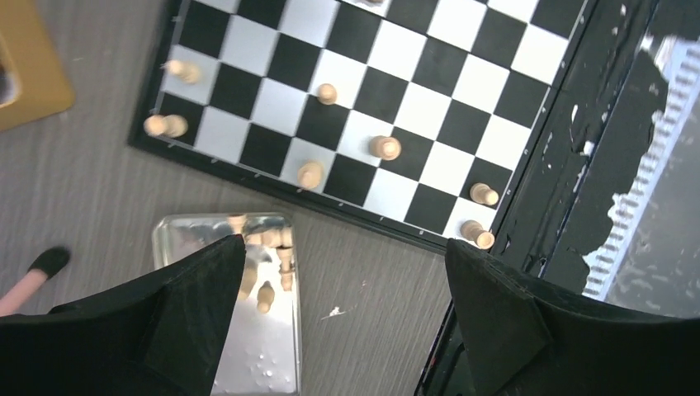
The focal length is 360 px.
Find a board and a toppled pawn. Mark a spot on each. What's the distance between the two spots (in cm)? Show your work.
Board: pixel (443, 69), depth ≈ 27.6 cm
Toppled pawn: pixel (161, 125), depth ≈ 24.8 cm
Gap in the image plane ≈ 21.0 cm
Depth gap = 27.6 - 24.8 = 2.8 cm
Total distance = √(gap in the image plane² + depth gap²) = √(21.0² + 2.8²) = 21.2 cm
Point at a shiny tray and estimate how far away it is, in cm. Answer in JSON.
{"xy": [258, 370], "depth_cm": 33.7}
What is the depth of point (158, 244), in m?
0.312
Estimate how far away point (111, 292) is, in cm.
8.7
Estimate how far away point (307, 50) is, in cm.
27.1
